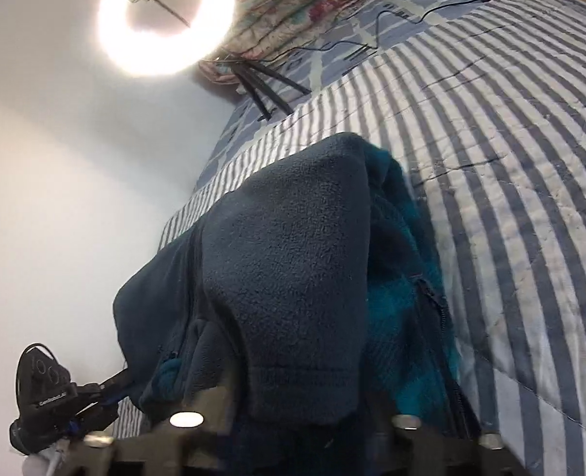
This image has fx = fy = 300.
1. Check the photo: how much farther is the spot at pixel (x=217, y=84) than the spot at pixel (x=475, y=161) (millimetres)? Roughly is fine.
Approximately 849 mm.
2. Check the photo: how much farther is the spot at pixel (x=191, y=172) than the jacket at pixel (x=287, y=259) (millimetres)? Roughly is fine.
Approximately 704 mm.
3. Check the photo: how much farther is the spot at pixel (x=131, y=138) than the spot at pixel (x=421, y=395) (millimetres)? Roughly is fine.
Approximately 588 mm.
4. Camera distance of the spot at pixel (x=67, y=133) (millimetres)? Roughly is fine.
Approximately 545 mm.
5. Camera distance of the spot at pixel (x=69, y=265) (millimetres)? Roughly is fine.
Approximately 479 mm.
